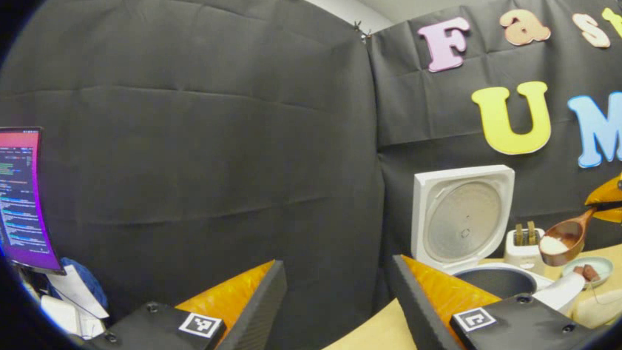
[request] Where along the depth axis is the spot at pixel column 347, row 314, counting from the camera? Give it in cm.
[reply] 99.2
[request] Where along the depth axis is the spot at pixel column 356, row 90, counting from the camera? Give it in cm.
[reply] 115.2
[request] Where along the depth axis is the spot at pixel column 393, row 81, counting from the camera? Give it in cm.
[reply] 113.9
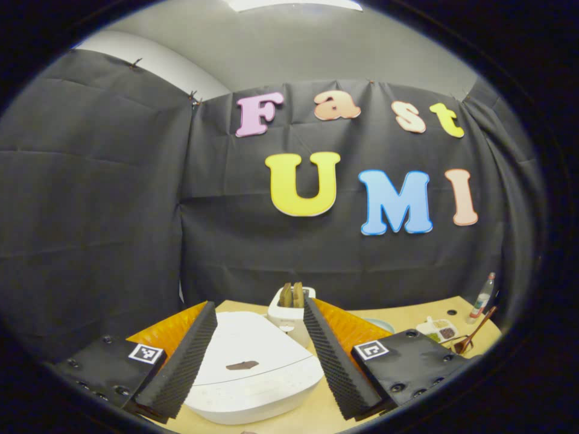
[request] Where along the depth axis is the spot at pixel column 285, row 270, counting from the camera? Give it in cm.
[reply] 84.3
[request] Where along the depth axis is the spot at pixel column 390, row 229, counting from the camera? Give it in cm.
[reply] 76.6
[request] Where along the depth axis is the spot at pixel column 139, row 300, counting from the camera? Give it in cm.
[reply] 64.9
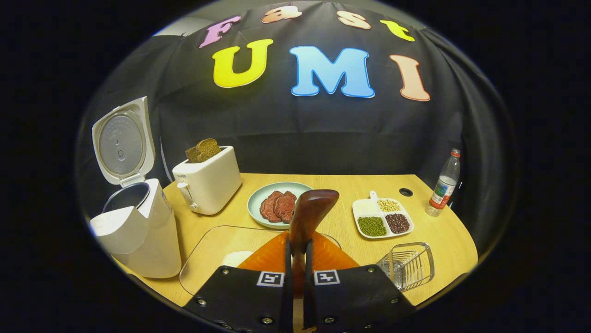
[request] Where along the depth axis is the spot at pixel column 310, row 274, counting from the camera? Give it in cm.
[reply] 6.8
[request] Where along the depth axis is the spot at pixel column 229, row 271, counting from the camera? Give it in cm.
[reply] 5.9
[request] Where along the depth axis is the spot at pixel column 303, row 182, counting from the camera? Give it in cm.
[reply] 58.8
